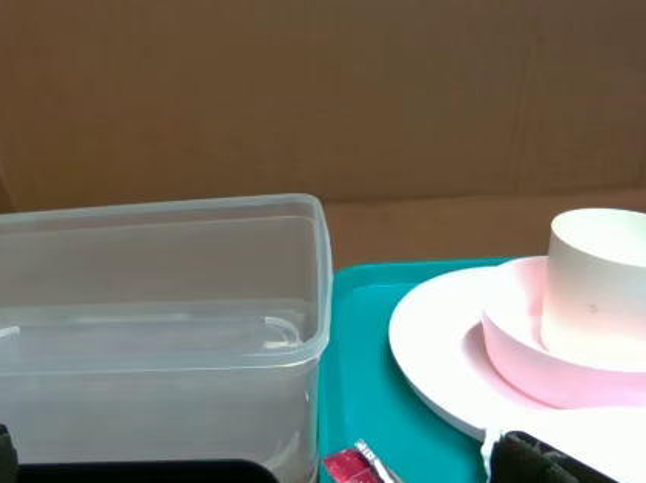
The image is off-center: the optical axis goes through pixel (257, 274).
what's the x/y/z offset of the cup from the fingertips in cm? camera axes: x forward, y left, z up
(18.3, -20.1, 1.3)
